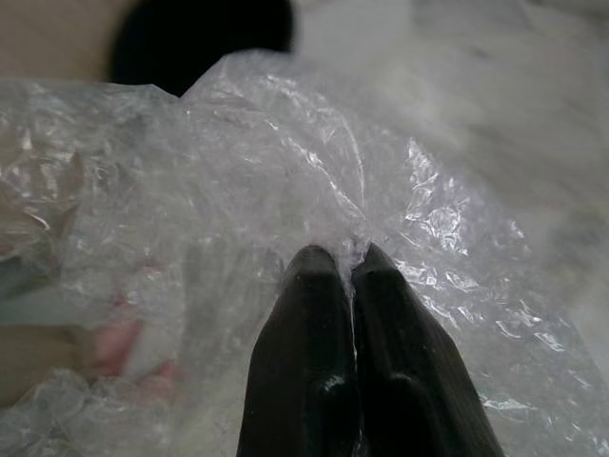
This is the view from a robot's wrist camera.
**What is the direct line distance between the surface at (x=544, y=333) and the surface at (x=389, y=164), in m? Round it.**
0.07 m

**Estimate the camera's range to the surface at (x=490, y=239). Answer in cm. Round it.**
That's 12 cm.

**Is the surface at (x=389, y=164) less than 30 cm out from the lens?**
yep

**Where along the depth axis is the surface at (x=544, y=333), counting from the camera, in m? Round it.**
I'd say 0.11 m.

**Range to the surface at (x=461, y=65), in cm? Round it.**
It's 87 cm away.

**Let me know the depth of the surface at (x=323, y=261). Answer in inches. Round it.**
The camera is 3 in from the surface at (x=323, y=261).

